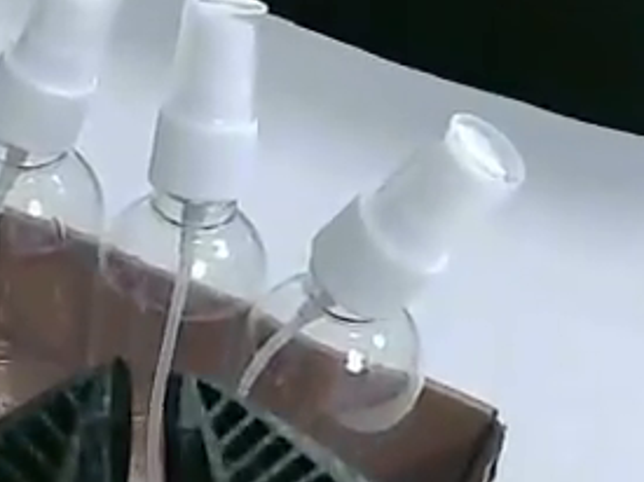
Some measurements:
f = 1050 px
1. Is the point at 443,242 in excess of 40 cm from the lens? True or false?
false
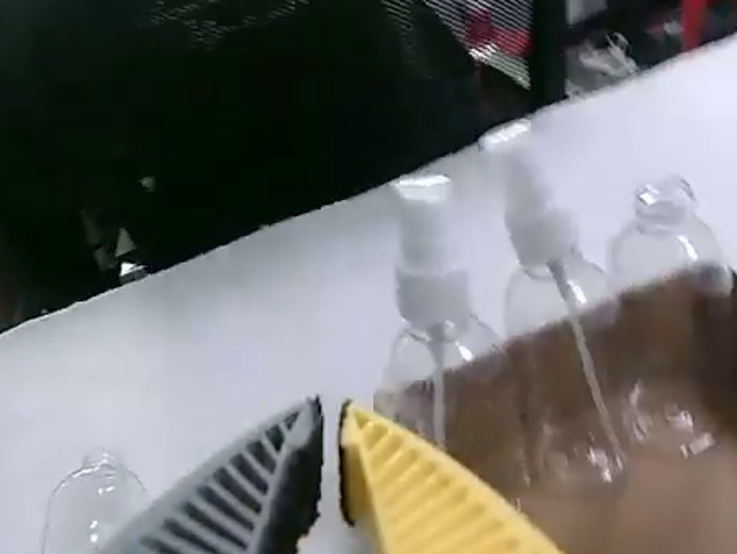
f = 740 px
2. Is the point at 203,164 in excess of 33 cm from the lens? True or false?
true
